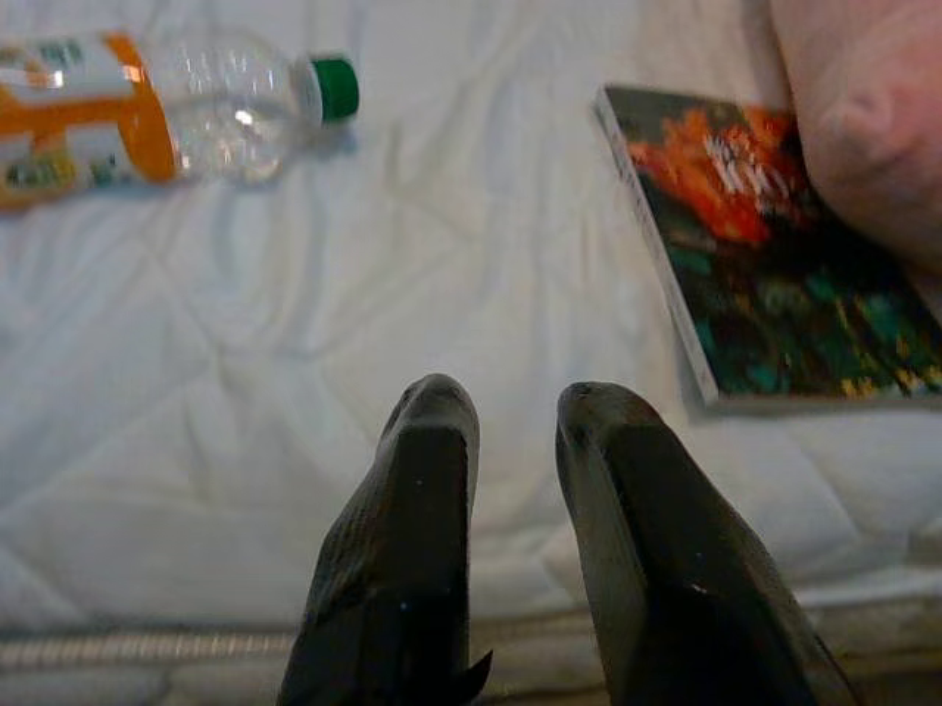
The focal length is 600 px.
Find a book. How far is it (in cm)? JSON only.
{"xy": [792, 309], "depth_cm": 28.2}
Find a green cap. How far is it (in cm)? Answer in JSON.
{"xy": [334, 72], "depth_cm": 27.2}
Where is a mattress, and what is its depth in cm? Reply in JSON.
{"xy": [214, 341], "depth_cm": 22.3}
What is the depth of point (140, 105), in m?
0.242
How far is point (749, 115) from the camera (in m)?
0.354
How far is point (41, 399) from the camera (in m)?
0.205
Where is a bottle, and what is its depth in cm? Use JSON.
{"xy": [99, 109], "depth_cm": 23.6}
